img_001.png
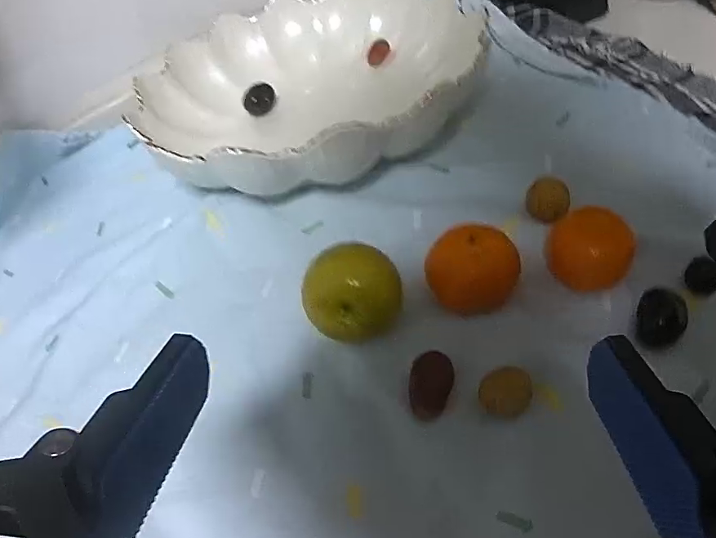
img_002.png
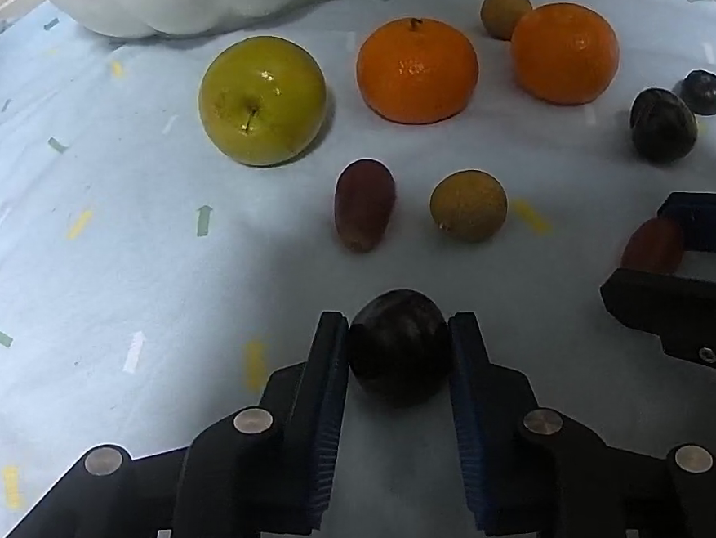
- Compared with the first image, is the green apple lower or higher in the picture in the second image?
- higher
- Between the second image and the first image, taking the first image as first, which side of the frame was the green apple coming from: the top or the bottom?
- the bottom
